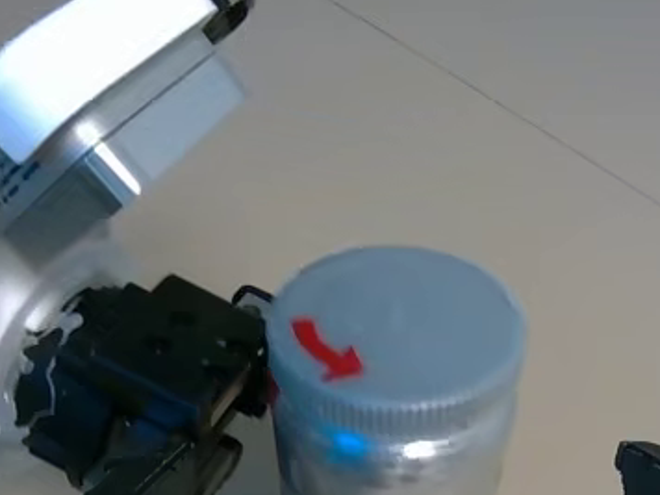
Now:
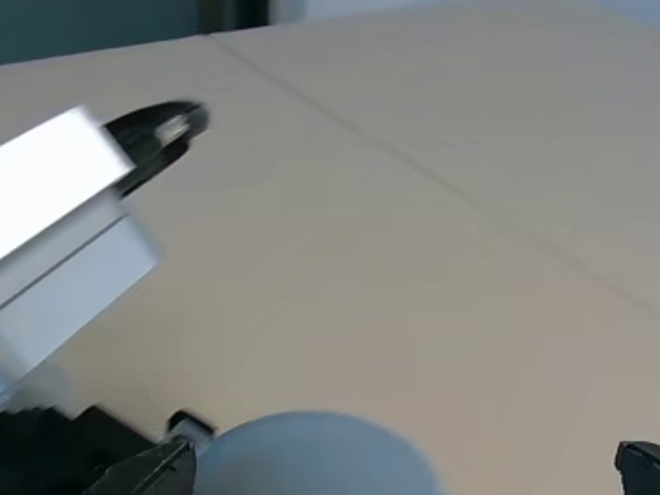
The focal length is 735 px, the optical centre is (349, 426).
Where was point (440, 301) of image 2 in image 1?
[498, 225]
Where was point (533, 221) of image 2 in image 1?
[593, 146]
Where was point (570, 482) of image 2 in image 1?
[632, 408]
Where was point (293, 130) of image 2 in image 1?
[344, 51]
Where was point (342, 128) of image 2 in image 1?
[394, 50]
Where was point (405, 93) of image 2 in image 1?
[459, 13]
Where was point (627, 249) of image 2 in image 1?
out of view
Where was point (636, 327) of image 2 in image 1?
out of view
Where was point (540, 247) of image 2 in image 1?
[601, 172]
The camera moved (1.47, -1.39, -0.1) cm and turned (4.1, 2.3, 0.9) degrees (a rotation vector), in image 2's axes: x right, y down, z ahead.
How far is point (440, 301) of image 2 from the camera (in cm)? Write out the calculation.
In image 1: (498, 225)
Lens distortion: small
Corrected for the turn = (498, 225) rotated by (-4.1, -2.3, -0.9) degrees = (463, 280)
Disparity in x = 463 - 440 = 23 px
Pixels from centre = 463 - 349 = 114 px
Depth = (focal length × move right - pixels from centre × move ahead) / disparity = (735 × 1.47 - 114 × (-0.1)) / 23 = (1080.45 - (-11.4)) / 23 = 1091.85 / 23 = 47.5 cm
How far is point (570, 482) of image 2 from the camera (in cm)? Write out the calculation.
In image 1: (632, 408)
Lens distortion: small
Corrected for the turn = (632, 408) rotated by (-4.1, -2.3, -0.9) degrees = (599, 456)
Disparity in x = 599 - 570 = 29 px
Pixels from centre = 599 - 349 = 250 px
Depth = (focal length × move right - pixels from centre × move ahead) / disparity = (735 × 1.47 - 250 × (-0.1)) / 29 = (1080.45 - (-25)) / 29 = 1105.45 / 29 = 38.1 cm
